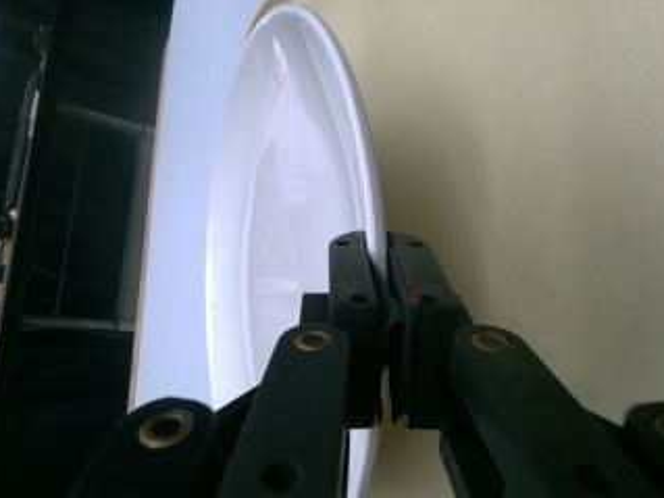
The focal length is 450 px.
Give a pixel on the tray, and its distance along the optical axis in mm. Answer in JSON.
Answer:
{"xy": [565, 207], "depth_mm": 144}

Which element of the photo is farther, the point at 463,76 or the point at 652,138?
the point at 463,76

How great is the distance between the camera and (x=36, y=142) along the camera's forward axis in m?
1.205

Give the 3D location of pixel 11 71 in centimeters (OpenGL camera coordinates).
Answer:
(-103.8, 57.3, -144.7)

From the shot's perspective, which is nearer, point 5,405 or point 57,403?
point 5,405

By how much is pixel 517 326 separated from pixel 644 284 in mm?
40

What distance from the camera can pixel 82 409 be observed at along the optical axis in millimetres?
1514

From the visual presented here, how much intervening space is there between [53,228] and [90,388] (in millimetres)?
576

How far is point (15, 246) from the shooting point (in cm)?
113.9

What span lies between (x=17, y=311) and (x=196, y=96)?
3.223 feet

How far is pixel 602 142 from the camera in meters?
0.138

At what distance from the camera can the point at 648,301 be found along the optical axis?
0.122 m

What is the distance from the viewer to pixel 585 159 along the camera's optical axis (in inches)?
5.55

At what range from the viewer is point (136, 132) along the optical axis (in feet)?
5.608

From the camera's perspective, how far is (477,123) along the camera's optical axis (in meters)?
0.175

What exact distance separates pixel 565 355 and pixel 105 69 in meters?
1.866

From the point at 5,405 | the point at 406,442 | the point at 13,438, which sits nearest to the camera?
the point at 406,442

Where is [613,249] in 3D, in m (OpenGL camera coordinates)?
(0.082, 0.000, -0.131)
